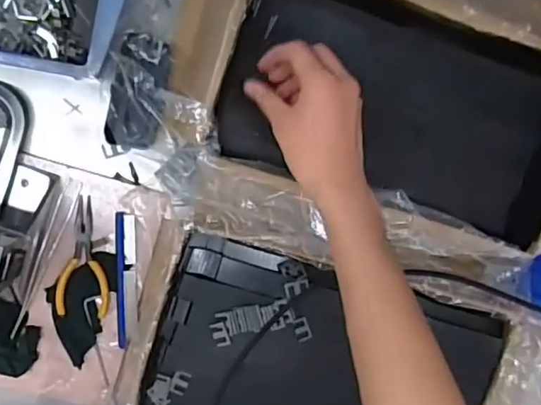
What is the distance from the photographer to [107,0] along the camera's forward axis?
46.9 cm

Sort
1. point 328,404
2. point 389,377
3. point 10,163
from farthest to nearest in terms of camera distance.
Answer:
point 328,404 → point 10,163 → point 389,377

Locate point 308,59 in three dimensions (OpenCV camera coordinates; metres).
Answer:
(0.030, -0.118, 0.469)

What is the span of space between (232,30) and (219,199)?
6.25 inches

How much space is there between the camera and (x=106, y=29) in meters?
0.47

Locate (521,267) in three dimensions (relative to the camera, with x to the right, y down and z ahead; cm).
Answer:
(27.6, 7.4, 63.3)

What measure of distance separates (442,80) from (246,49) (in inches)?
8.60

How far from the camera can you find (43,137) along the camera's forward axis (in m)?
0.57

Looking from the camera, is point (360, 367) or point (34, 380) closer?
point (360, 367)

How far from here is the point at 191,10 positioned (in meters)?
0.57

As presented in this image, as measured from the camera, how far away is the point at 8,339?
0.54 metres

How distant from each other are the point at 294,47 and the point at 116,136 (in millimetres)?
190

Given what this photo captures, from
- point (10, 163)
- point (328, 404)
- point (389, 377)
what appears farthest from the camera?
point (328, 404)

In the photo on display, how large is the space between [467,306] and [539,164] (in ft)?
0.58

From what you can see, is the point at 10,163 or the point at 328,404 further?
the point at 328,404

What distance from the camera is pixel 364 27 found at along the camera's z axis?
598 millimetres

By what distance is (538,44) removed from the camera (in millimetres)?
567

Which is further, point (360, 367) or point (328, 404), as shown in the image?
point (328, 404)

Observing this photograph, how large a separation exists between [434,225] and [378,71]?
0.18m

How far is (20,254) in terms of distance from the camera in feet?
1.45

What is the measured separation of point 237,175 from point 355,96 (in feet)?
0.43

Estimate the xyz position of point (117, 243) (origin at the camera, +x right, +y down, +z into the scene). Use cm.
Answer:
(-15.9, 4.3, 56.0)

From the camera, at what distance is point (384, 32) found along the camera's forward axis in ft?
1.97
